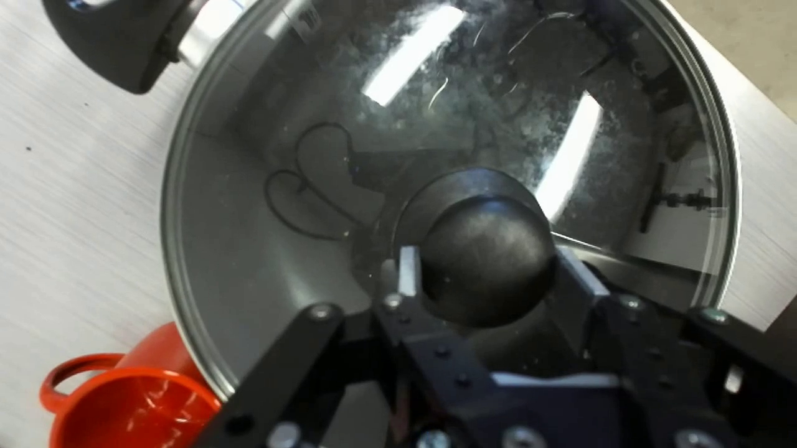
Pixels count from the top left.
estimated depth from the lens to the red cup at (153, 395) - 11.8 inches
